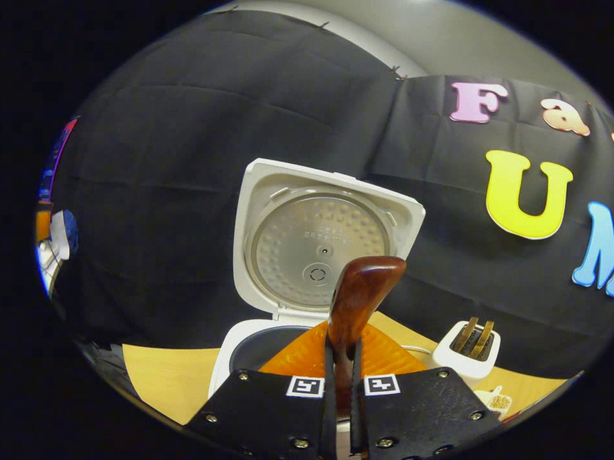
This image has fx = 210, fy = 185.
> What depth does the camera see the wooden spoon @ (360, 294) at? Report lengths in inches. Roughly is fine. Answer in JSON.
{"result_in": 3}
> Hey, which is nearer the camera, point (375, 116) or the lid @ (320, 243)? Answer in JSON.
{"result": "lid @ (320, 243)"}
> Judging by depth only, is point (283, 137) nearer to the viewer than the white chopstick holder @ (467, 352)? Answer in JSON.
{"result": false}
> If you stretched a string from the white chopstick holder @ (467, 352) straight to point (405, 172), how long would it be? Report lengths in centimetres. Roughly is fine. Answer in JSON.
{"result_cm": 79}
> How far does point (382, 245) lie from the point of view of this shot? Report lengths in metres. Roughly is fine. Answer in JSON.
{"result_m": 0.25}
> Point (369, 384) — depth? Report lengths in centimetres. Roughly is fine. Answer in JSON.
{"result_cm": 6}
